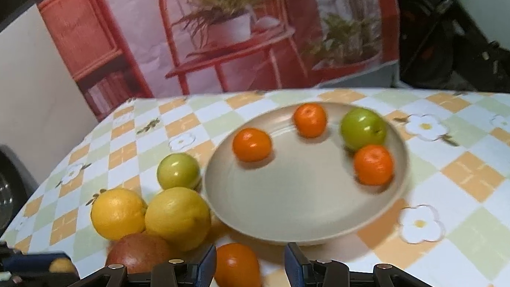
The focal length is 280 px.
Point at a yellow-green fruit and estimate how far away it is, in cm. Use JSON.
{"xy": [178, 215], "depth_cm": 21.1}
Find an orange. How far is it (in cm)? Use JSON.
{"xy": [372, 161], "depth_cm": 21.8}
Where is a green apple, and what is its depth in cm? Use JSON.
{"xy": [362, 126], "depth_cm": 23.8}
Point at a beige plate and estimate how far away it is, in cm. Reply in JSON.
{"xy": [305, 195], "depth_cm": 24.9}
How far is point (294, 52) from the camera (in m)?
0.904
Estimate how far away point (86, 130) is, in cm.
110.4
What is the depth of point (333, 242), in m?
0.209
